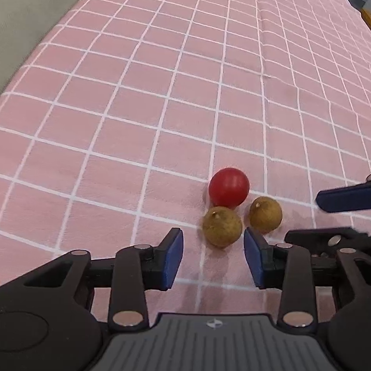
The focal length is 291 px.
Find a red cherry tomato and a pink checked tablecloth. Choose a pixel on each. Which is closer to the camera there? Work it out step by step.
Red cherry tomato: at (229, 187), depth ~ 19.8 cm
Pink checked tablecloth: at (173, 81), depth ~ 26.9 cm
Depths: 19.8 < 26.9
Answer: red cherry tomato
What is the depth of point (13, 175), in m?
0.17
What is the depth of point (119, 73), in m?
0.25
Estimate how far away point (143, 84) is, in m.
0.25
